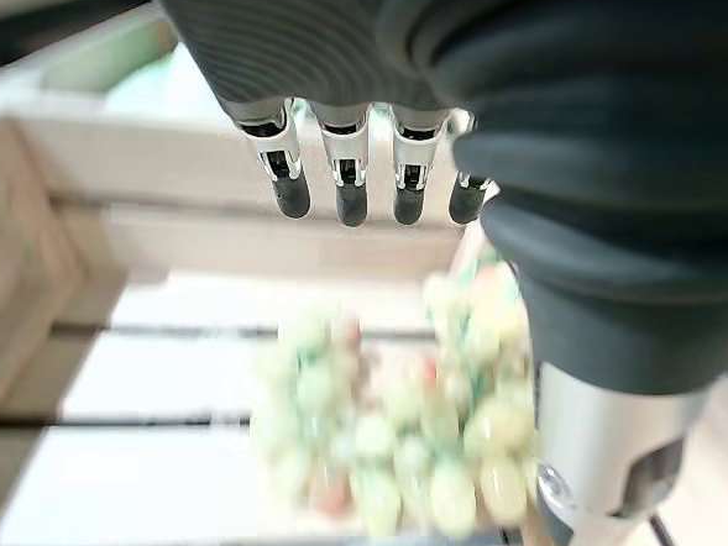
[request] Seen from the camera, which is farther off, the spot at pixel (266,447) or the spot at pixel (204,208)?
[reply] The spot at pixel (204,208).
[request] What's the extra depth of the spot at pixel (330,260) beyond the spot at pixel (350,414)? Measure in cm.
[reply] 14.6 centimetres.
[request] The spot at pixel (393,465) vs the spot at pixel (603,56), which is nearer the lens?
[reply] The spot at pixel (603,56).
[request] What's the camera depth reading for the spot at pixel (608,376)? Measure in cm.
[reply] 5.7 centimetres.
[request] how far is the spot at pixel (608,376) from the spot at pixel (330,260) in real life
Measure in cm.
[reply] 31.1 centimetres.
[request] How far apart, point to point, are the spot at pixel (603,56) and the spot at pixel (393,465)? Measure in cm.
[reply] 20.6 centimetres.
